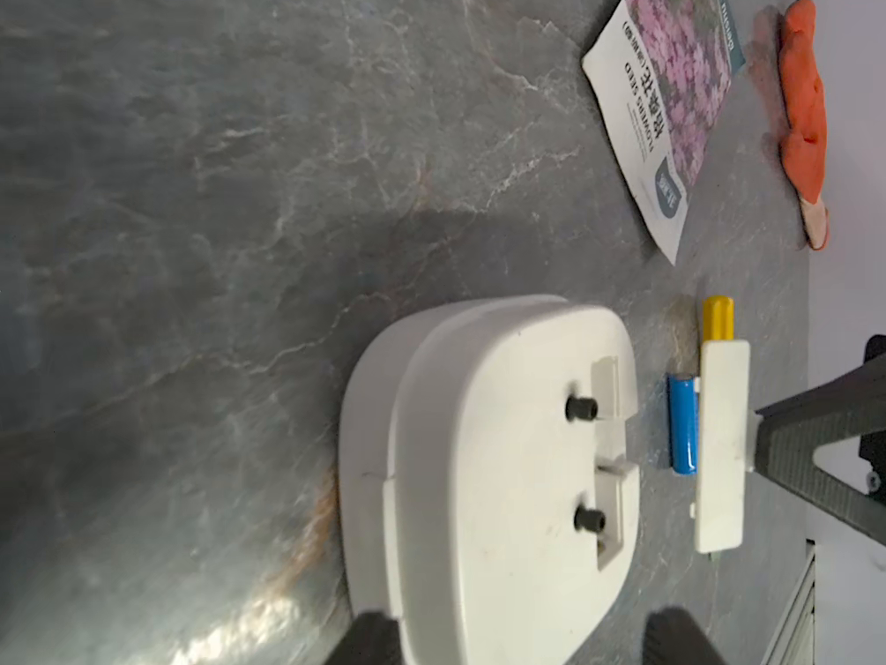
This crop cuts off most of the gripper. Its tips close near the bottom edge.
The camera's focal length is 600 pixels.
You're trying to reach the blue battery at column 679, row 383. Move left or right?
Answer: Should be right.
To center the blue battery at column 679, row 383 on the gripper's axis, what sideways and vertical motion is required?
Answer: Move 8.5 cm right and 8.4 cm down.
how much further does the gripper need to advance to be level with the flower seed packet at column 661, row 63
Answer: 22.8 cm from the fingertips.
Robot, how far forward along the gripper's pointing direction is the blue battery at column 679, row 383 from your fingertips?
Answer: Approx. 19.3 cm.
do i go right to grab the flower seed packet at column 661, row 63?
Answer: yes
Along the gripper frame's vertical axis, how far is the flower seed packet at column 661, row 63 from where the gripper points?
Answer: Shift 5.7 cm up.
